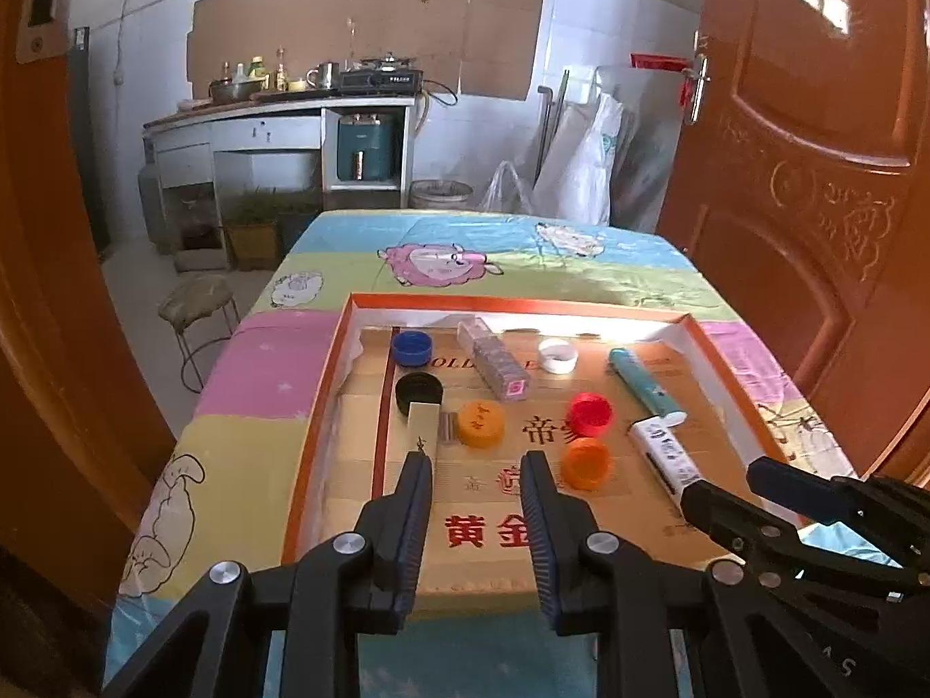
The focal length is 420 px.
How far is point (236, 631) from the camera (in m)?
0.05
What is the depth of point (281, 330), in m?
0.32
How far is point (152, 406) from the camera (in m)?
0.20
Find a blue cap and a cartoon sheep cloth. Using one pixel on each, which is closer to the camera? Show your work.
Blue cap: at (413, 345), depth ≈ 30.2 cm
Cartoon sheep cloth: at (413, 262), depth ≈ 43.6 cm
Compare the depths: 30.2 < 43.6
Closer: blue cap
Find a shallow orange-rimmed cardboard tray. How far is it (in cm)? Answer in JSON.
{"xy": [477, 566], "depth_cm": 19.0}
